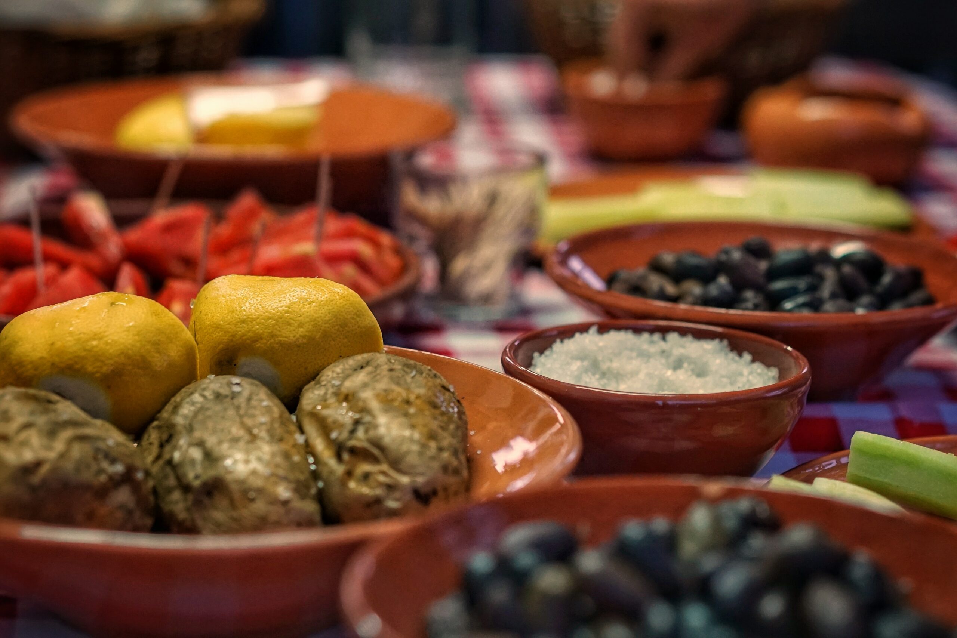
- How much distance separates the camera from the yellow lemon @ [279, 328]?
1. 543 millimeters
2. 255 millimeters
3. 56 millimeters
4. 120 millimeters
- 1
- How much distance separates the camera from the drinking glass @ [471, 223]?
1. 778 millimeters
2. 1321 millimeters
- 1
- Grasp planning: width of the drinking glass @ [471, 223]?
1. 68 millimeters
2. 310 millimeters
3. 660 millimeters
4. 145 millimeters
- 1
